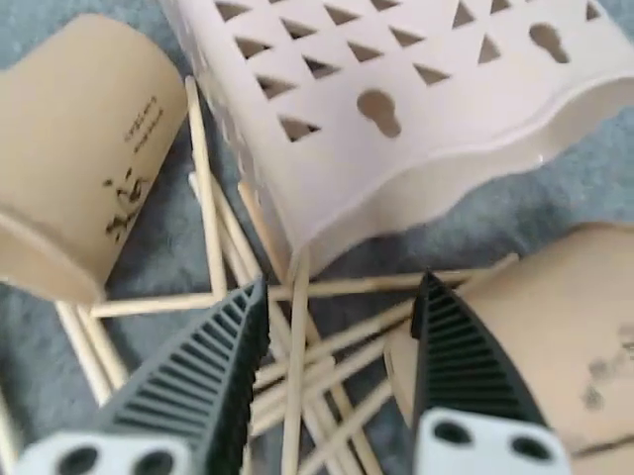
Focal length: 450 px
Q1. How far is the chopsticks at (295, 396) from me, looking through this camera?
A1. around 16.2 centimetres

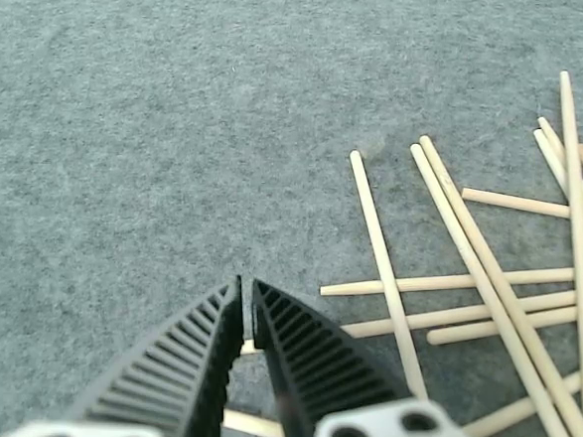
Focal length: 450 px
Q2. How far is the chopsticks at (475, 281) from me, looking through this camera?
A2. around 18.0 centimetres

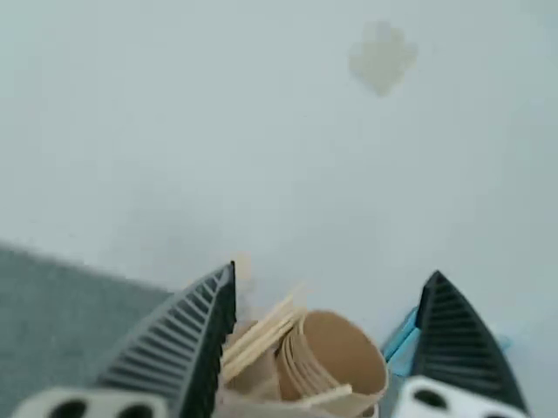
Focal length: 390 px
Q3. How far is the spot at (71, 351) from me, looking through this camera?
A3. around 35.3 centimetres

